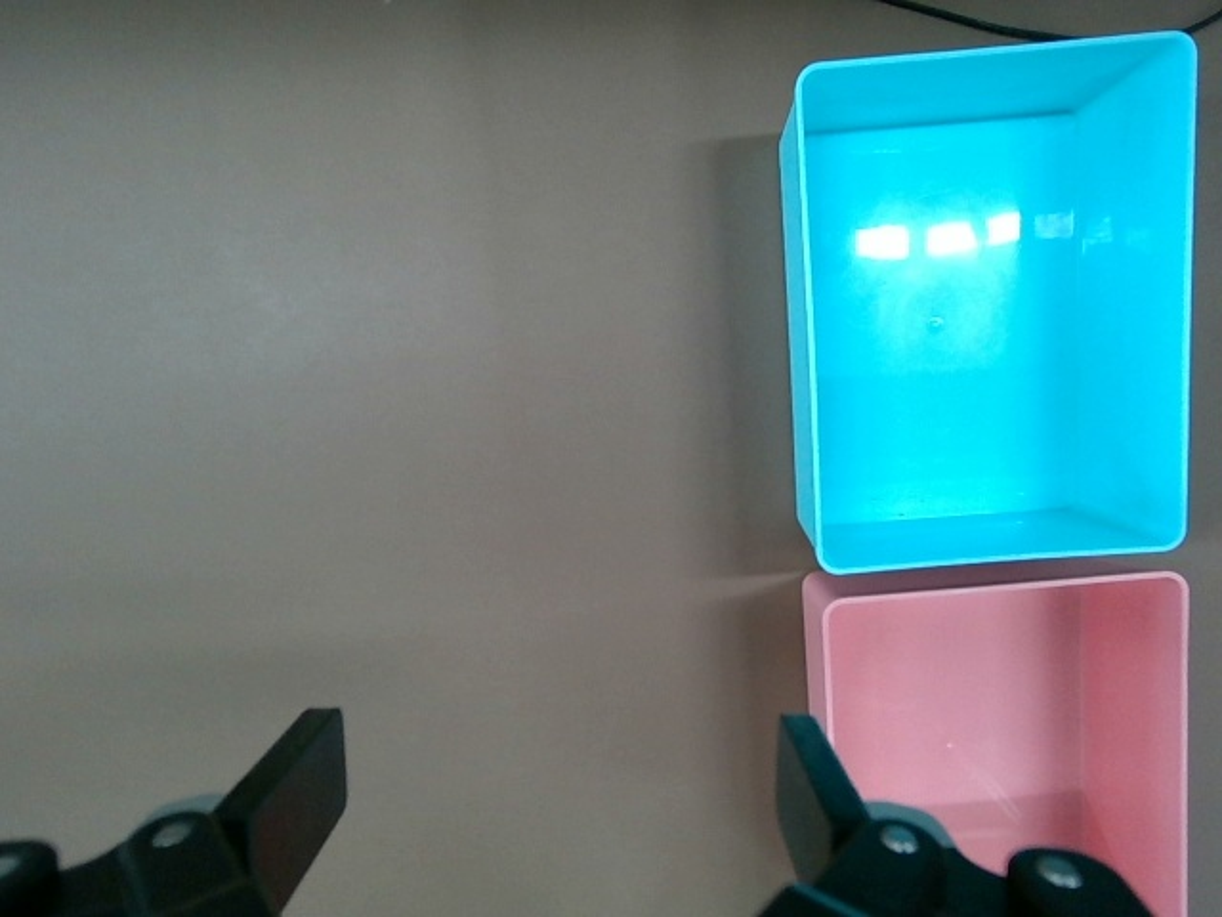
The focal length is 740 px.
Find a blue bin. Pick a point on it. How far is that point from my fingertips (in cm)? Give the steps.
Where the fingertips would meet: at (567, 730), depth ≈ 16.4 cm
Blue bin: at (990, 201), depth ≈ 55.3 cm
Ahead = object depth − fingertip depth = 55.3 − 16.4 = 38.9 cm
Right of the fingertips ≈ 29.3 cm
Down from the fingertips ≈ -25.6 cm
Distance = √(ahead² + right² + down²) = √(38.9² + 29.3² + (-25.6)²) = 55.0 cm
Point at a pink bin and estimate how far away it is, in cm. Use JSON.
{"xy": [1016, 711], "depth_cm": 59.5}
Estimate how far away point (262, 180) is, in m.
0.559
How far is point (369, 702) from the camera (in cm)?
60.5
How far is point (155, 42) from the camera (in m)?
0.548
